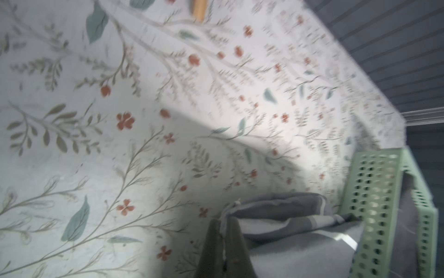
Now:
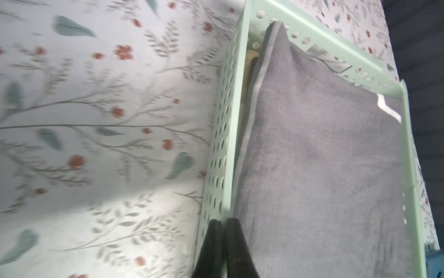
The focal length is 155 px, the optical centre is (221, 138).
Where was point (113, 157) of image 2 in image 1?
[267, 177]
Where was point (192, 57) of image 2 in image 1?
[310, 132]
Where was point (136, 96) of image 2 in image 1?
[283, 145]
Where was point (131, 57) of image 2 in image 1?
[287, 122]
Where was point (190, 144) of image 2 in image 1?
[297, 185]
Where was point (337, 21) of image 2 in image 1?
[380, 135]
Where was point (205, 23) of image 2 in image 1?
[320, 113]
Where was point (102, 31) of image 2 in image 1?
[280, 102]
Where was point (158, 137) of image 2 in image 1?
[286, 174]
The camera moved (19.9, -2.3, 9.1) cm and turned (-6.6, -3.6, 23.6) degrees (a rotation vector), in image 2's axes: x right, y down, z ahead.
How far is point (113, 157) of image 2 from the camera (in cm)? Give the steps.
Match in image 1: (267, 177)
Lens distortion: small
With the camera's turn undone = (267, 177) rotated by (6.6, 3.6, -23.6) degrees = (285, 136)
Shift in x = 285 - 113 = 172 px
Pixels from centre = 285 - 221 = 64 px
Depth = (focal length · move right - pixels from centre · move ahead) / shift = (155 · 19.9 - 64 · 9.1) / 172 = (3084.5 - 582.4) / 172 = 2502.1 / 172 = 14.5 cm
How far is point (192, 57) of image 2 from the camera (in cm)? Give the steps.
Match in image 1: (310, 132)
Lens distortion: small, but non-square pixels can throw off triangulation
Estimated depth ≈ 18.9 cm
